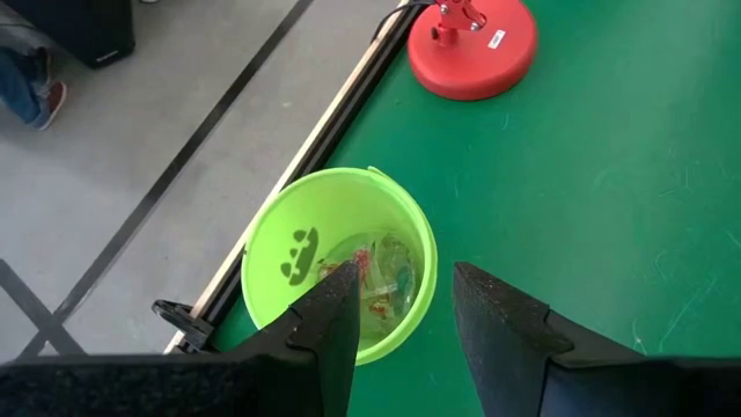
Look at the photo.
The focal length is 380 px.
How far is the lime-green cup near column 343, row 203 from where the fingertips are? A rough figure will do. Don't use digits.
ten inches

